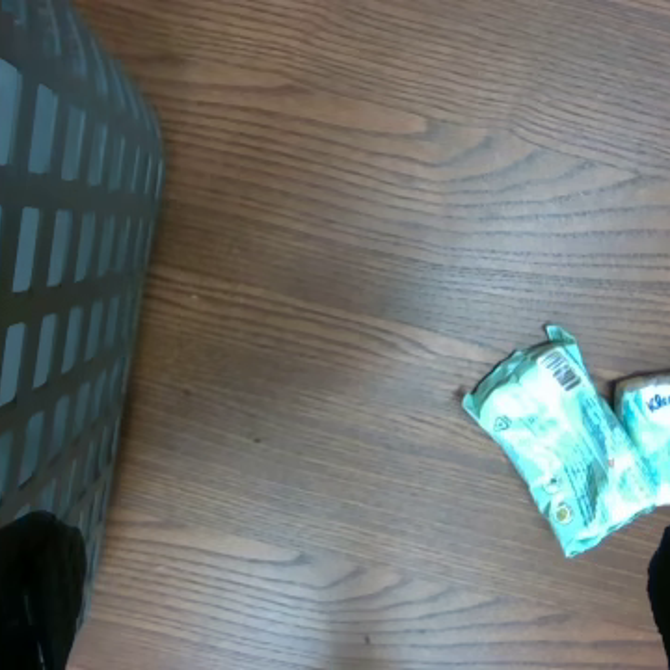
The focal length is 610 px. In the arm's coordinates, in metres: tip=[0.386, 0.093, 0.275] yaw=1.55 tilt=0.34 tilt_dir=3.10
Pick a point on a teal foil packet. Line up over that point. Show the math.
Teal foil packet: pixel (535, 402)
Where the gripper would land: (358, 337)
Error right in the image ≈ 0.105 m
Error up in the image ≈ -0.035 m
Image right, in the arm's axes = (cos(yaw), sin(yaw)) = (cos(1.55), sin(1.55)) = (0.021, 1.000)
Image up, in the arm's axes = (-sin(yaw), cos(yaw)) = (-1.000, 0.021)
Move = error right × image right + error up × image up = 0.105 × (0.021, 1.000) + (-0.035) × (-1.000, 0.021) = (0.037, 0.104) m
Target = tip + move = (0.386, 0.093) + (0.037, 0.104) = (0.423, 0.197) m
Distance to move = √(0.037² + 0.104²) = 0.110 m
Already lined up (within 0.02 m)? 0.110 ≥ 0.02, so no
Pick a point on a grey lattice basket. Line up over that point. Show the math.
Grey lattice basket: pixel (17, 214)
Where the gripper would land: (358, 337)
Error right in the image ≈ -0.097 m
Error up in the image ≈ 0.059 m
Image right, in the arm's axes = (cos(yaw), sin(yaw)) = (cos(1.55), sin(1.55)) = (0.021, 1.000)
Image up, in the arm's axes = (-sin(yaw), cos(yaw)) = (-1.000, 0.021)
Move = error right × image right + error up × image up = -0.097 × (0.021, 1.000) + 0.059 × (-1.000, 0.021) = (-0.061, -0.096) m
Target = tip + move = (0.386, 0.093) + (-0.061, -0.096) = (0.325, -0.003) m
Distance to move = √((-0.061)² + (-0.096)²) = 0.114 m
Already lined up (within 0.02 m)? 0.114 ≥ 0.02, so no
